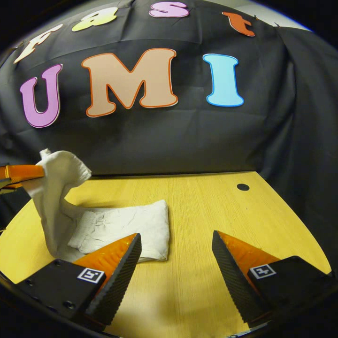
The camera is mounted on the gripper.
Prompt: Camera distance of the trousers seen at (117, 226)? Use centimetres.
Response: 42.8 centimetres.

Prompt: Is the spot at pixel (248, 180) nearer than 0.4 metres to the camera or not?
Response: No.

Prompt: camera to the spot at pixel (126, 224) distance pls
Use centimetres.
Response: 42.9 centimetres.

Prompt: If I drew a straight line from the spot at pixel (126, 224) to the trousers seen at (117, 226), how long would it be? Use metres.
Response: 0.032 metres.

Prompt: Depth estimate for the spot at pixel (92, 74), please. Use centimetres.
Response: 45.6 centimetres.

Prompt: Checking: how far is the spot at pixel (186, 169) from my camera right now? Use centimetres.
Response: 73.5 centimetres.

